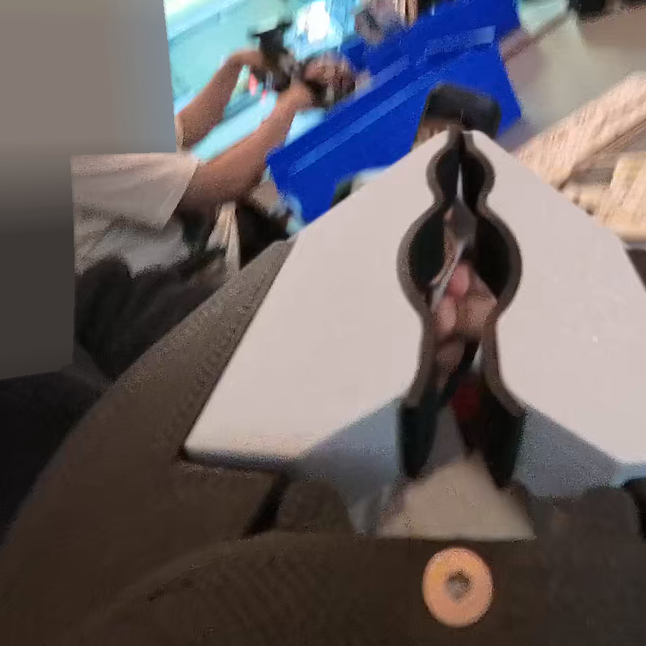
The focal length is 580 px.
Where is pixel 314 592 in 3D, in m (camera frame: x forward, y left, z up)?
(0.058, -0.001, -0.022)

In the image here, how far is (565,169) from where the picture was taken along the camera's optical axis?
0.429 metres

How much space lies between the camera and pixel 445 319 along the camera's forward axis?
0.270 meters

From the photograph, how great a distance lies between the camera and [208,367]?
0.272ft

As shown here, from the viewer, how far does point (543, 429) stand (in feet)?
0.225

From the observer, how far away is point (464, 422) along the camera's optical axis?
31.6 cm

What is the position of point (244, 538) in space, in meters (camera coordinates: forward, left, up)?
(0.067, 0.006, -0.020)

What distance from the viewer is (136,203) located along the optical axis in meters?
1.142

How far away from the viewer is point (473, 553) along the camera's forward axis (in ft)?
0.186

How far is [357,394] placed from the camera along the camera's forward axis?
7.5cm

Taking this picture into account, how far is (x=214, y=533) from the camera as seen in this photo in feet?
0.222

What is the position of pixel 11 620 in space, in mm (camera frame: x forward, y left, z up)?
(67, 25, -24)
